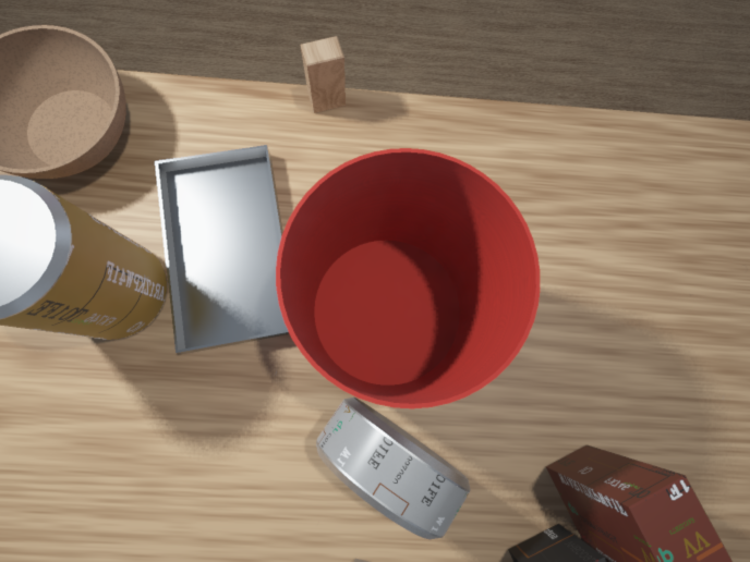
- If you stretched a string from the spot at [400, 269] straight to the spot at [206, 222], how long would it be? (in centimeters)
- Approximately 14 cm
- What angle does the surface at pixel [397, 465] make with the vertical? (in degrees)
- Approximately 83°
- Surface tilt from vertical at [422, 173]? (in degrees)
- Approximately 1°
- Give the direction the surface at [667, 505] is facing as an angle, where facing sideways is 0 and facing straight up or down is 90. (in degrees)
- Approximately 90°
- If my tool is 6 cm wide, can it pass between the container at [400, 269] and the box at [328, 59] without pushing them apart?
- Yep
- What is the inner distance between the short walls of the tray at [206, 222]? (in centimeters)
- Approximately 13 cm
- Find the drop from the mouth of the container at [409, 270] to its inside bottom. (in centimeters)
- Approximately 13 cm
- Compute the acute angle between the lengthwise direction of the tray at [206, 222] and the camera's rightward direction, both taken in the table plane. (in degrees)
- Approximately 79°
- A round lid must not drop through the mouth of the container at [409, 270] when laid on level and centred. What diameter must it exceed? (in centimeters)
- Approximately 11 cm
